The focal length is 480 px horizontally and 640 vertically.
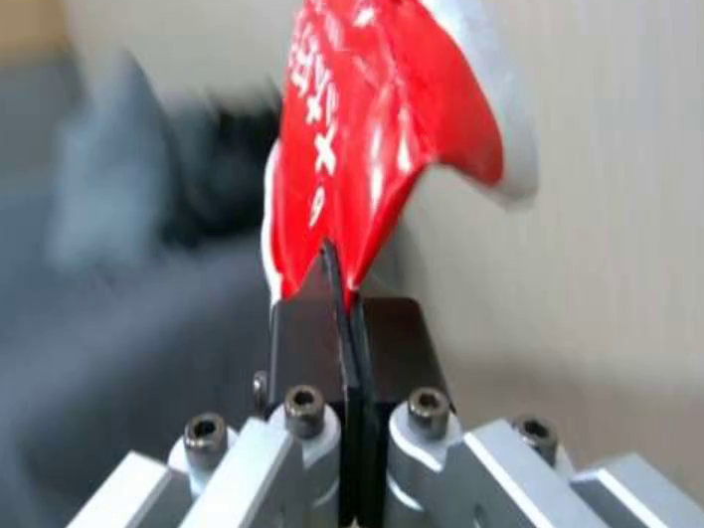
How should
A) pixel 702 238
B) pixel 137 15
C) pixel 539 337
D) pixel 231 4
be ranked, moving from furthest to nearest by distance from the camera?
pixel 137 15 > pixel 231 4 > pixel 539 337 > pixel 702 238

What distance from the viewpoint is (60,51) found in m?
1.68

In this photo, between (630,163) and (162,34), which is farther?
(162,34)

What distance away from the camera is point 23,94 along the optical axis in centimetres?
158.1

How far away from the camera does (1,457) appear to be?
18.38 inches

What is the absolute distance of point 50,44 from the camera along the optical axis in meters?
1.65

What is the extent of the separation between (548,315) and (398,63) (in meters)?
0.78

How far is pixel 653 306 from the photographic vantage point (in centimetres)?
73.4

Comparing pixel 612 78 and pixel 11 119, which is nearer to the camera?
pixel 612 78

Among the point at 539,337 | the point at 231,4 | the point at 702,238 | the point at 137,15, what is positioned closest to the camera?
the point at 702,238

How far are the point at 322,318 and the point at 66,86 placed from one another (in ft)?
6.38

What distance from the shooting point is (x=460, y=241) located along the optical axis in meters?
0.91

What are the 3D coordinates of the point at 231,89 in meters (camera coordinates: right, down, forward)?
(-0.308, -0.330, 1.230)

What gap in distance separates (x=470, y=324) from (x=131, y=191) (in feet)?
2.72

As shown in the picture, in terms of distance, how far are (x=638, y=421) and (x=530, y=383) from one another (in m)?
0.18

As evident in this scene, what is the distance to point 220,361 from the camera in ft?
2.11

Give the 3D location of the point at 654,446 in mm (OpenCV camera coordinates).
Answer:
(399, 183, 676)

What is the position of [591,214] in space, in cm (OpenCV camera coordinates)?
(35.0, -5.3, 75.8)

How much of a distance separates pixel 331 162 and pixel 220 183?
2.885 feet

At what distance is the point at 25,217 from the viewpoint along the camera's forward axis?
60.11 inches

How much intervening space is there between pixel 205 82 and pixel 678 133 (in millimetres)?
1050

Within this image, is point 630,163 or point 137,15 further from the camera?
point 137,15

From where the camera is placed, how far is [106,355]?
581 mm
